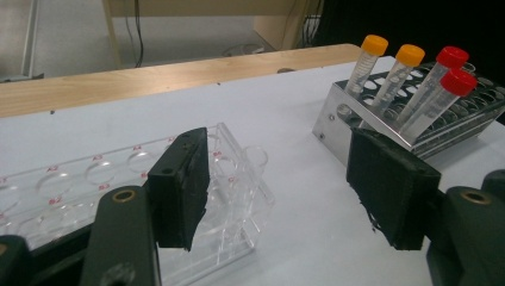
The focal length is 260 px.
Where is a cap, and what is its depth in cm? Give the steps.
Location: (374, 44)
Edge pixels: (364, 39), (385, 50)
Size in pixels = sqrt((385 - 364)^2 + (50 - 39)^2) = 24 px
Actual size ≈ 2.2 cm
Distance = focal length * actual size / size in pixels = 260 * 2.2 / 24 = 23.8 cm
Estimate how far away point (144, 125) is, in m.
0.290
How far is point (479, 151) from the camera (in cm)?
35.6
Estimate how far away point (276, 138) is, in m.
0.309
